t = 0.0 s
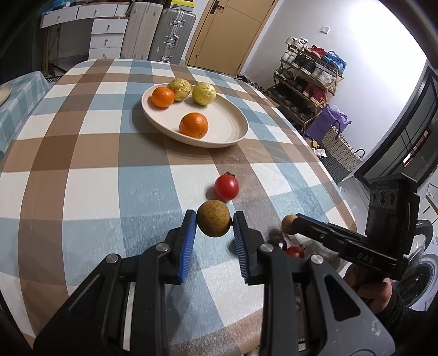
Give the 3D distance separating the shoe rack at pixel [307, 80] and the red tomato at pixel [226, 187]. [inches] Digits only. 74.1
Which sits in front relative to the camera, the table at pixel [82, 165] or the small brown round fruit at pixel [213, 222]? small brown round fruit
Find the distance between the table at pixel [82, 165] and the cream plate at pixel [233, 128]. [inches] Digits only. 10.4
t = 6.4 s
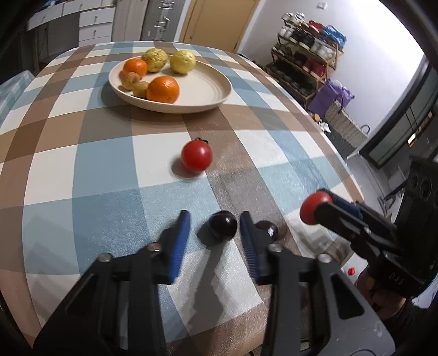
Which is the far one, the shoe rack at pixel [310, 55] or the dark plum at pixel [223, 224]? shoe rack
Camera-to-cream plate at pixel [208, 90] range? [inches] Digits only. 10.5
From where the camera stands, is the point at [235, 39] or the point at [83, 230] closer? point at [83, 230]
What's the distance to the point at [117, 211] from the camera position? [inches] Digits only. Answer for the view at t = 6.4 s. 4.6
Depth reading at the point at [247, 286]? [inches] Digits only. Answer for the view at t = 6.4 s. 4.5
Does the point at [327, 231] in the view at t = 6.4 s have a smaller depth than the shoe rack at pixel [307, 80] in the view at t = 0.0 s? yes
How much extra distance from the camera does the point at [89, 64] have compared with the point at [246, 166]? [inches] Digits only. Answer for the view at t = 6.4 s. 1.7
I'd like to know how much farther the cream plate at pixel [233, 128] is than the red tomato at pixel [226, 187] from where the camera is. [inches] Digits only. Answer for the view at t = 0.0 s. 5.1
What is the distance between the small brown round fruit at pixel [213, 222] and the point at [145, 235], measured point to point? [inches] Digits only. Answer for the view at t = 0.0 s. 2.9
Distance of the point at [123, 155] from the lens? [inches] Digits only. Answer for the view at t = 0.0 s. 7.5
